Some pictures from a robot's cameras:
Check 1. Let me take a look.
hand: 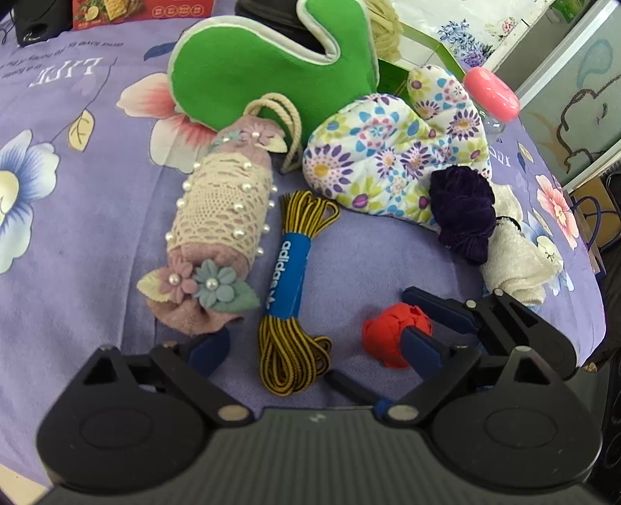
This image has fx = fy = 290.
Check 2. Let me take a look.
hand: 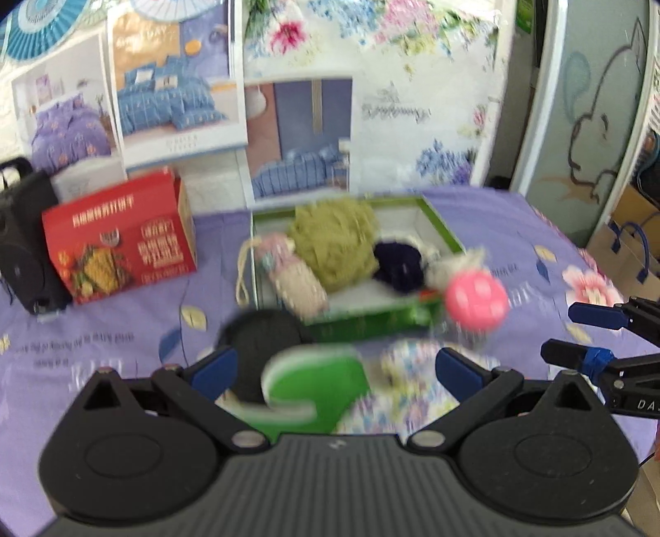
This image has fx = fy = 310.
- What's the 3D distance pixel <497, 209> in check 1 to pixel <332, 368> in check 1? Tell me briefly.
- About 9 inches apart.
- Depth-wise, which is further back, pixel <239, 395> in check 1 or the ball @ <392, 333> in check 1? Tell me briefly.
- The ball @ <392, 333> in check 1, it's more distant.
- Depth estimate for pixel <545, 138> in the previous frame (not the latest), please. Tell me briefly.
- Maybe 29 inches.
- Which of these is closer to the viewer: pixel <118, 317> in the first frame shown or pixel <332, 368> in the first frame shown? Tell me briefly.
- Pixel <118, 317> in the first frame shown, by the look of it.
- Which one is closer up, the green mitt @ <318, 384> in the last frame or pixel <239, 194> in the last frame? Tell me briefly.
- The green mitt @ <318, 384> in the last frame is closest.
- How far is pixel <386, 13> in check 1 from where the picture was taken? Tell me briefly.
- That's 11 inches.
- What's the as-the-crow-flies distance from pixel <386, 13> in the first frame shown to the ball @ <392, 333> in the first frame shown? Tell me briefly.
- Around 15 inches, point to point.
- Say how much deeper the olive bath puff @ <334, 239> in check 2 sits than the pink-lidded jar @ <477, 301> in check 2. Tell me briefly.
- My estimate is 4 inches.
